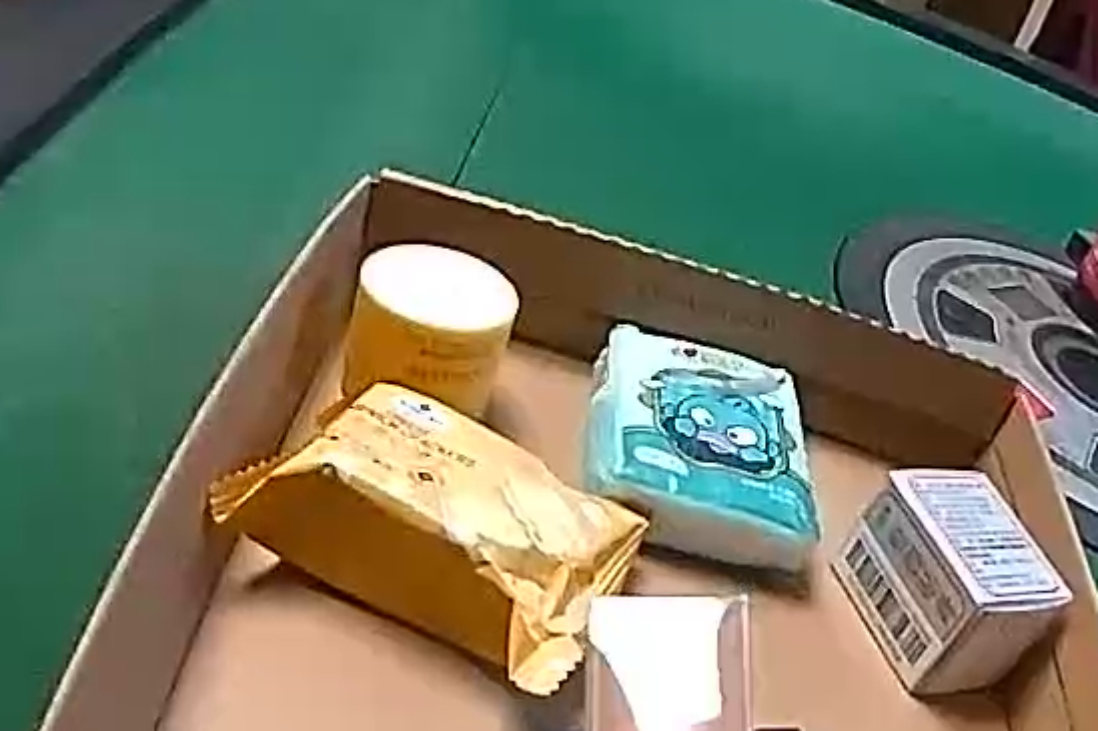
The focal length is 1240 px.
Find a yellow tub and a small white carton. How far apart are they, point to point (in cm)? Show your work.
Yellow tub: pixel (437, 313), depth ≈ 28.7 cm
Small white carton: pixel (958, 573), depth ≈ 28.4 cm
Gap across the image ≈ 13.7 cm
Depth gap = 28.7 − 28.4 = 0.3 cm
Total distance = √(gap across the image² + depth gap²) = √(13.7² + 0.3²) = 13.7 cm
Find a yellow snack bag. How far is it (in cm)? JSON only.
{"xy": [437, 523], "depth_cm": 23.9}
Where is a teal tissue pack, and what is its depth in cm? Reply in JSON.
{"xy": [698, 453], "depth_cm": 30.5}
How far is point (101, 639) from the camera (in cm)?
18.7
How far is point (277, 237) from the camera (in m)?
0.355
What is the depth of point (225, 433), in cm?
24.3
